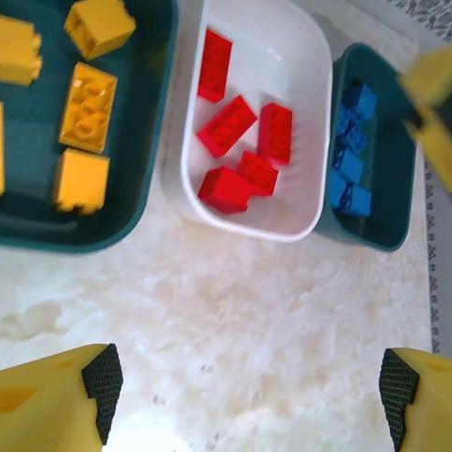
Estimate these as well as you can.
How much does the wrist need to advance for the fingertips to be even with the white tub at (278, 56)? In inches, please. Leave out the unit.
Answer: 16.3
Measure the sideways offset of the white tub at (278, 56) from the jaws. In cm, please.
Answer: right 3.2
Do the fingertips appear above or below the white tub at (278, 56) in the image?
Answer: below
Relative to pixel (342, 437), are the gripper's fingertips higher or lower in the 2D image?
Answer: higher
